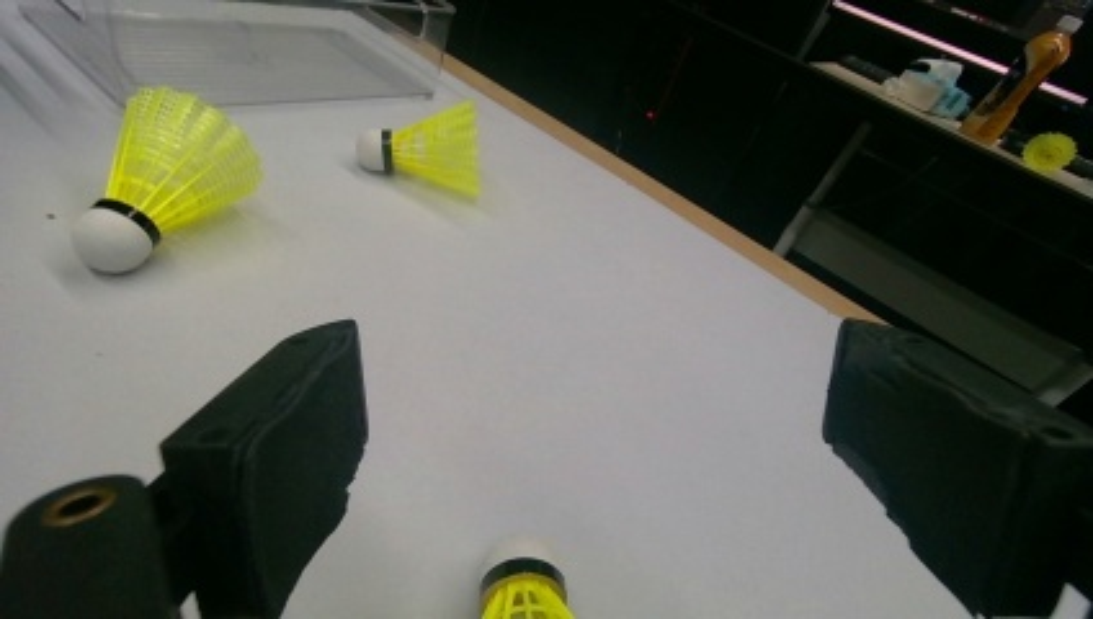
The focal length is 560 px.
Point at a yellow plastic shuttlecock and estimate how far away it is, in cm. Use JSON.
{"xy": [186, 163], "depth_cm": 24.7}
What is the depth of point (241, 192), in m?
0.277
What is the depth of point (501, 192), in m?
0.412
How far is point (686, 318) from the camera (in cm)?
36.1
